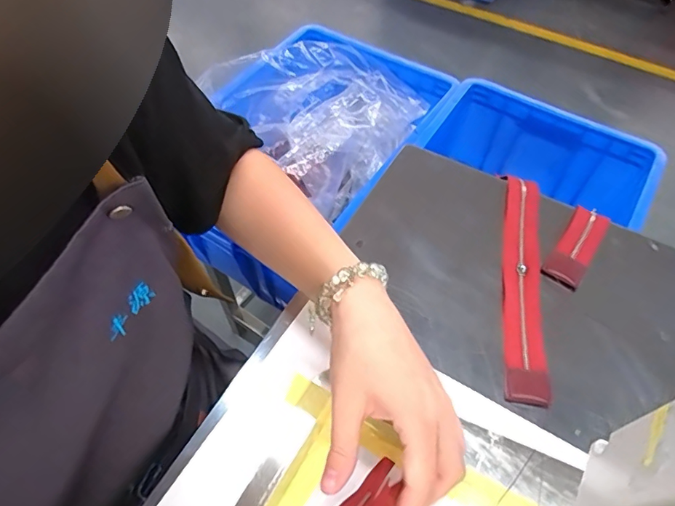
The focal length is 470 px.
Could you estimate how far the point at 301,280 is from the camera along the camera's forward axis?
1.126 ft

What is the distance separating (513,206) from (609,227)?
9.9 centimetres

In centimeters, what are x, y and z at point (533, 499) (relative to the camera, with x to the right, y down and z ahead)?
(13.7, 17.2, 33.1)

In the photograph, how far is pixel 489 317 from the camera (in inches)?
16.18

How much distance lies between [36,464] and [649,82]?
2.347 m

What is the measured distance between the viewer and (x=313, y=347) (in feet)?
1.275

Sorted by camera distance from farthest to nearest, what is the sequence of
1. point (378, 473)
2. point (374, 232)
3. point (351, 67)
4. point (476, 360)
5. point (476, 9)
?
point (476, 9), point (351, 67), point (374, 232), point (476, 360), point (378, 473)

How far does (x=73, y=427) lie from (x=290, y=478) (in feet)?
0.484

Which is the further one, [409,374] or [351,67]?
[351,67]

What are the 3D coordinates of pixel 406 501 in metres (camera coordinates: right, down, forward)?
(0.040, 0.144, 0.274)

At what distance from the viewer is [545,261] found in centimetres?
44.0

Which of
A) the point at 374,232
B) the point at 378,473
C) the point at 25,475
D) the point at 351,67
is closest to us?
the point at 25,475

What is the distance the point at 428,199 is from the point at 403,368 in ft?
0.781

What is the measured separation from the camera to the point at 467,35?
2125 millimetres

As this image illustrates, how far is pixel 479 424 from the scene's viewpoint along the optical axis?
14.05 inches

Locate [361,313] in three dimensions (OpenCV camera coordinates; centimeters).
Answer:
(1.5, 3.8, 29.8)

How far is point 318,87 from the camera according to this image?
0.848 m

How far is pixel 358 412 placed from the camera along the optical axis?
28.5 centimetres

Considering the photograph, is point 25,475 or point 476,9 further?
point 476,9

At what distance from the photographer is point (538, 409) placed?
366 mm

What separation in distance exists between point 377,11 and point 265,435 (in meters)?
2.315

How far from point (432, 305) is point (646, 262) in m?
0.215

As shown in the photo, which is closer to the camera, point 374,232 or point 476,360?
point 476,360
